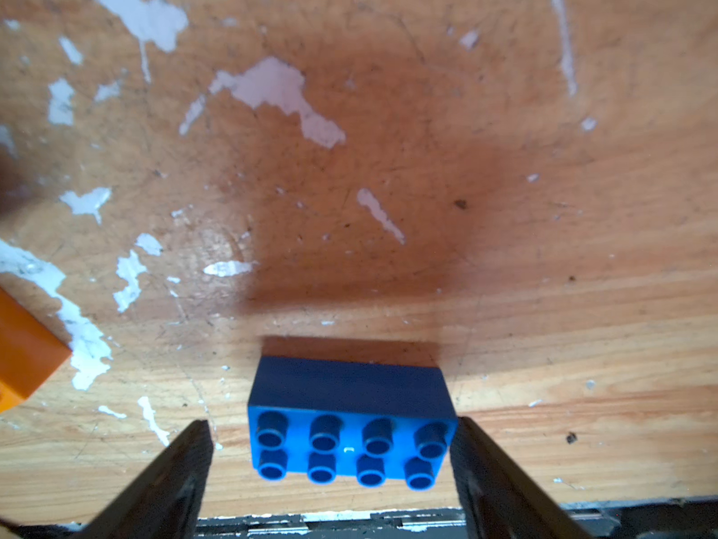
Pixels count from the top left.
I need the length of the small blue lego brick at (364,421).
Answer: Roughly 2.4 inches.
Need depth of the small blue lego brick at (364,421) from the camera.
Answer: The depth is 3.6 inches.
